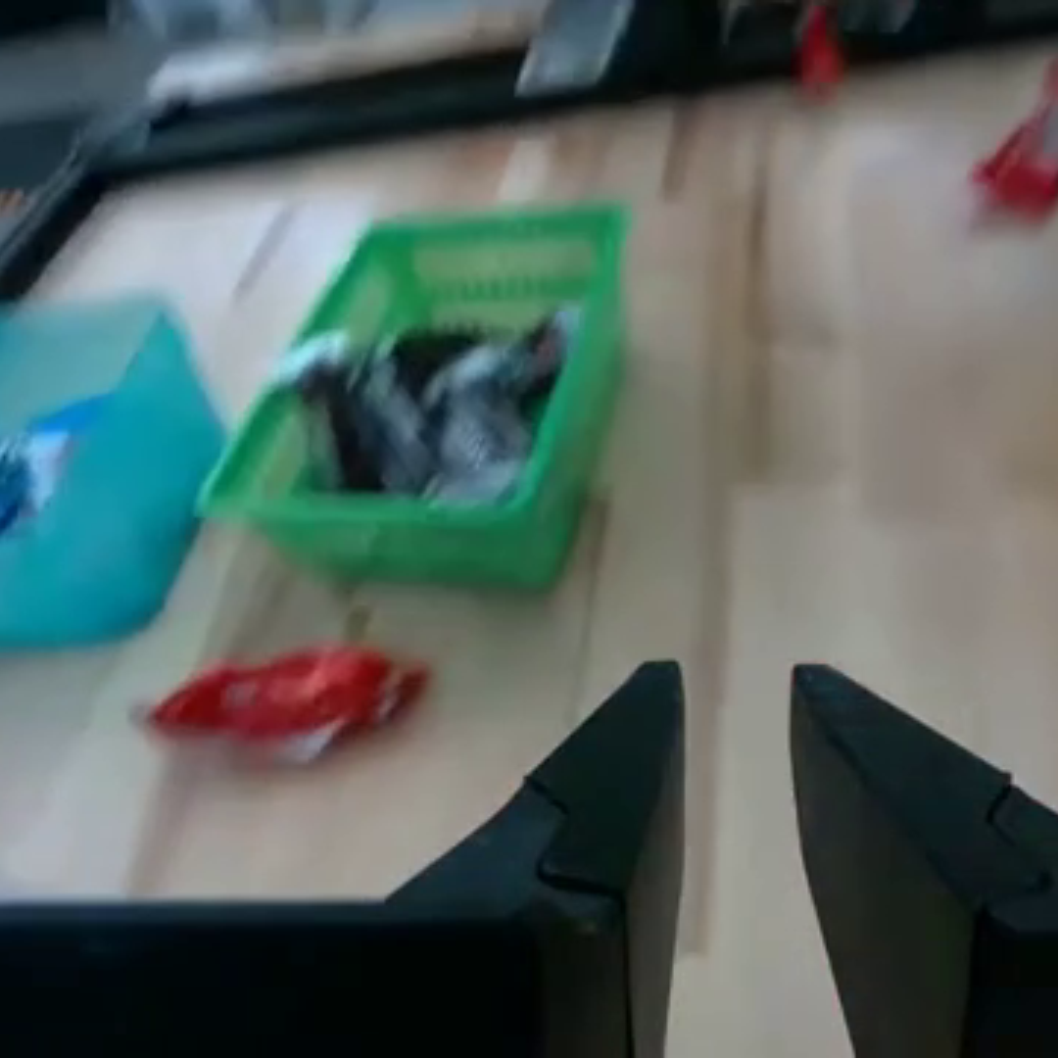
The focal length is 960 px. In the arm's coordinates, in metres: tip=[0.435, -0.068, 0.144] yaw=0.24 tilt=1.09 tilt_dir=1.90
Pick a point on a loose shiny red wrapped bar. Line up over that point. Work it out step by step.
Loose shiny red wrapped bar: pixel (292, 697)
Where the gripper would land: (815, 1042)
Gap right in the image ≈ -0.145 m
Gap up in the image ≈ 0.097 m
Image right, in the arm's axes = (cos(yaw), sin(yaw)) = (cos(0.24), sin(0.24)) = (0.971, 0.238)
Image up, in the arm's axes = (-sin(yaw), cos(yaw)) = (-0.238, 0.971)
Move = gap right × image right + gap up × image up = -0.145 × (0.971, 0.238) + 0.097 × (-0.238, 0.971) = (-0.164, 0.060) m
Goal = tip + move = (0.435, -0.068) + (-0.164, 0.060) = (0.271, -0.008) m
Length of the move = √((-0.164)² + 0.060²) = 0.175 m
Already lined up (within 0.02 m)? 0.175 ≥ 0.02, so no
